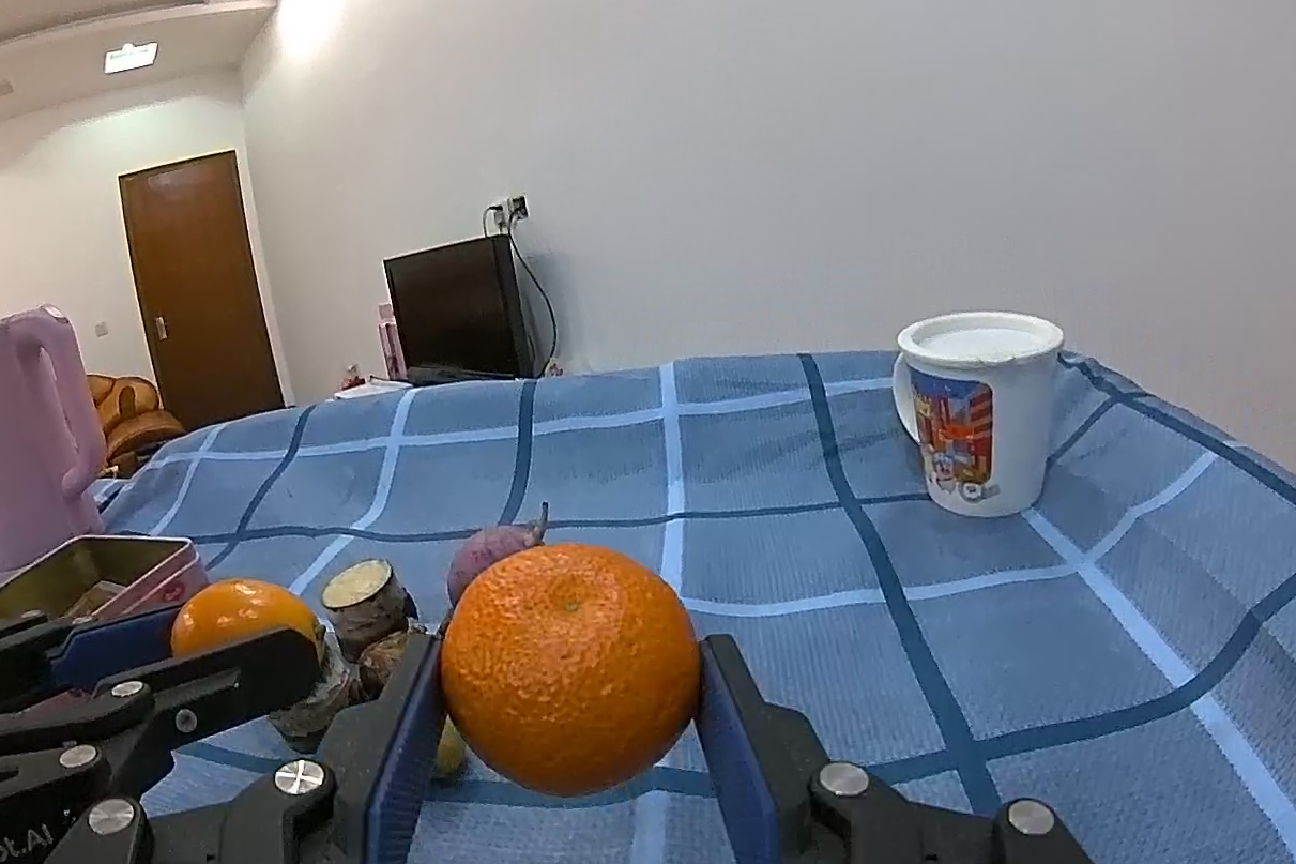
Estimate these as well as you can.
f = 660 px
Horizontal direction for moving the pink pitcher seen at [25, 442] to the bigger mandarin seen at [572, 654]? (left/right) Right
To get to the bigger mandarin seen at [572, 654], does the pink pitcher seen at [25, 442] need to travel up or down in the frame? Down
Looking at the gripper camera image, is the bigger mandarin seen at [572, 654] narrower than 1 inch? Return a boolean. False
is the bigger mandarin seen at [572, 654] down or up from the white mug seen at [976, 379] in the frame Down
